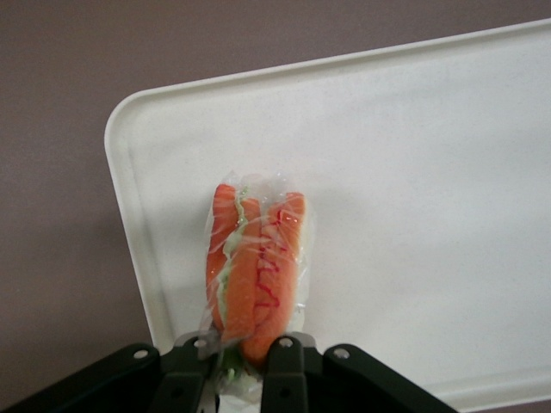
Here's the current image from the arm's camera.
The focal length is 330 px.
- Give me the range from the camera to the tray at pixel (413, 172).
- Its depth is about 23.2 centimetres.
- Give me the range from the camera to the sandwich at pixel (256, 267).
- Its depth is about 13.3 centimetres.
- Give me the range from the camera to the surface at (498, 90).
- Its depth is about 22.4 centimetres.
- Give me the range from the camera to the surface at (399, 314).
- Its depth is about 24.7 centimetres.
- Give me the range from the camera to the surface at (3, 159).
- Its depth is about 23.0 centimetres.
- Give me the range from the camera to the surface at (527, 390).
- Its depth is about 25.6 centimetres.
